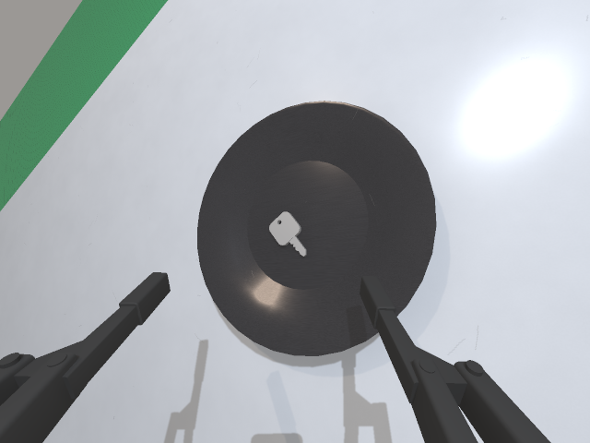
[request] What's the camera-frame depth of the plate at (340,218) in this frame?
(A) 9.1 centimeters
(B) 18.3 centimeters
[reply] B
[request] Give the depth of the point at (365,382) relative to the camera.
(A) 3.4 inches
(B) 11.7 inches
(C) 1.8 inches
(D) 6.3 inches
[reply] D
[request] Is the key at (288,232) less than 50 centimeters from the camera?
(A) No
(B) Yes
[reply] B
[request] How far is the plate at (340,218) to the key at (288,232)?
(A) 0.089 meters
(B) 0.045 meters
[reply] B
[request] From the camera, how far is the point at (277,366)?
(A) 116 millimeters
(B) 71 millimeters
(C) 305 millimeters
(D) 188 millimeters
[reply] D
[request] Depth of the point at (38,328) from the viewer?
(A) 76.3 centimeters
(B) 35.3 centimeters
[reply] B
